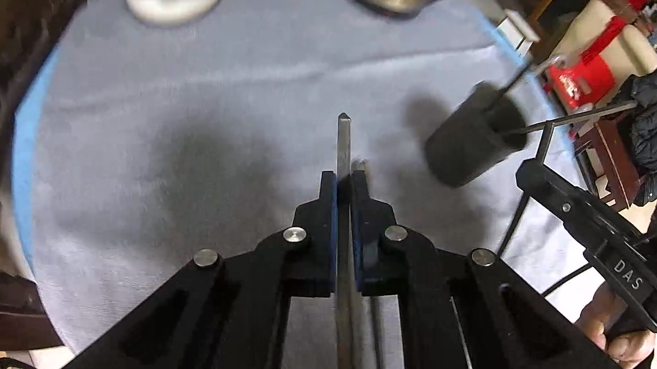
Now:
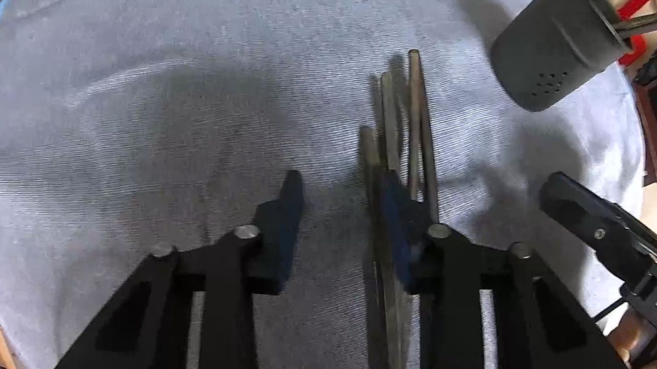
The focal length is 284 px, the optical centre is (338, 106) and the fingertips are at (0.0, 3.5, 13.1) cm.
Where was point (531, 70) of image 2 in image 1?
[452, 159]
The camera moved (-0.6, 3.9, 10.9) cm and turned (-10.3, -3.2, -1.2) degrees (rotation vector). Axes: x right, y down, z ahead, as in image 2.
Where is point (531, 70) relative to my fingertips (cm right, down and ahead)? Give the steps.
Match in image 1: (452, 159)
Lens distortion: too large to triangulate
Depth ≈ 16.8 cm
Right of the camera ≈ 13.8 cm
Down from the camera ≈ -2.6 cm
Offset = (right, down, depth) - fingertips = (13.8, -2.6, 16.8) - (0.0, 3.5, 13.1) = (13.8, -6.1, 3.7) cm
Would closing now pinch that exact spot? no
